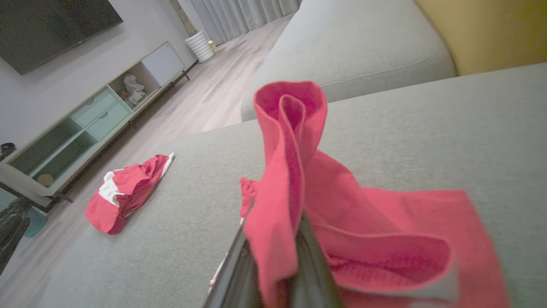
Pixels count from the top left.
Query: What distance is pixel (103, 74) from the camera at (m)?
Result: 2.16m
Query: How far does the camera sit from pixel (348, 149) (m)?
Result: 0.28m
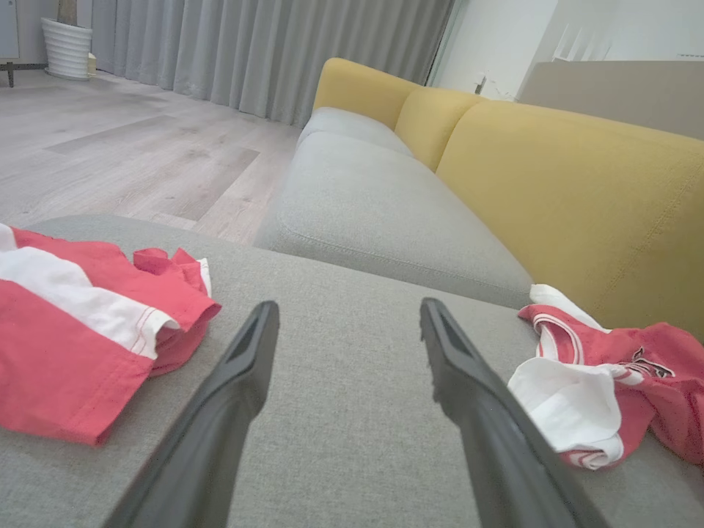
Query: What distance is pixel (408, 353) from the camera at (m)?
Result: 0.32m
Query: How far does the camera sit from pixel (285, 479) (m)?
Result: 0.19m
